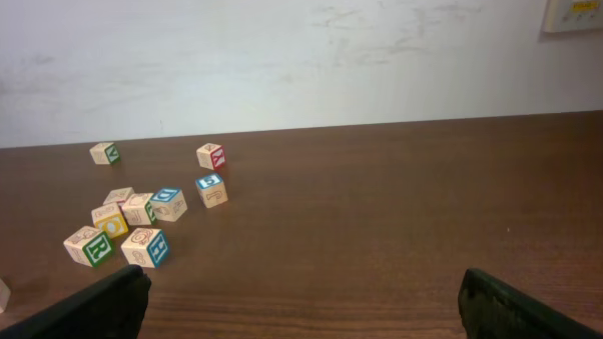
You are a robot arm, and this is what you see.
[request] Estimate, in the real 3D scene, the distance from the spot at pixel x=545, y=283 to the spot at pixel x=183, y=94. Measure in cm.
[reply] 60.3cm.
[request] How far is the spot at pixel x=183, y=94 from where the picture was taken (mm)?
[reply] 618mm.
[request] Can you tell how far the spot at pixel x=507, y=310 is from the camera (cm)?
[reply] 7.4cm.
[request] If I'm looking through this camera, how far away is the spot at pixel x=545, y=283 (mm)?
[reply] 282mm.
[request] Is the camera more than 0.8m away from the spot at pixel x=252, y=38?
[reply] No.
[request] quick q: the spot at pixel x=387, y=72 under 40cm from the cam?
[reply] No.
